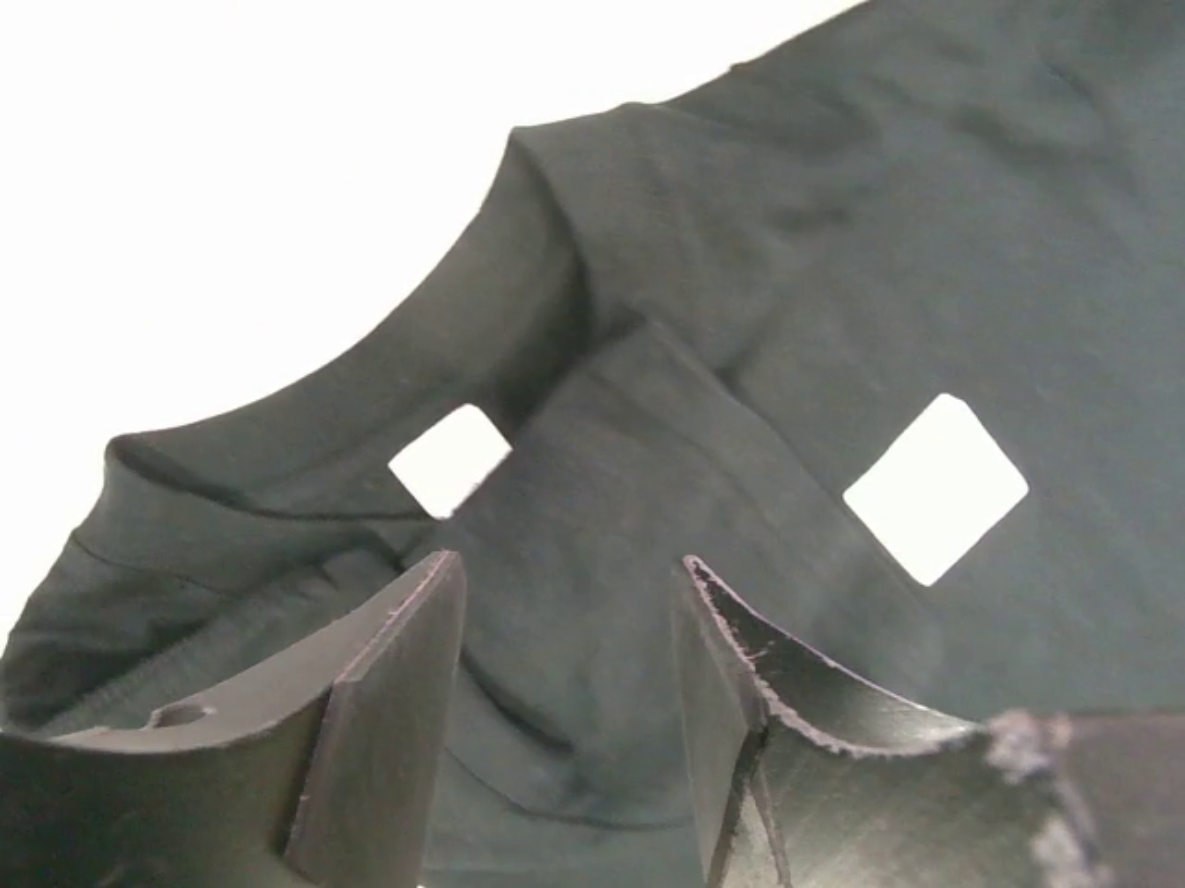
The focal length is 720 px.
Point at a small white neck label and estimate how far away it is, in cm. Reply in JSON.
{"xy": [945, 485], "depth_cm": 24.4}
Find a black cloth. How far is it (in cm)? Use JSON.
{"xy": [706, 295], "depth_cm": 20.6}
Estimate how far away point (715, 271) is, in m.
0.205
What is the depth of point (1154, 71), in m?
0.213
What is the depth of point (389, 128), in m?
0.177
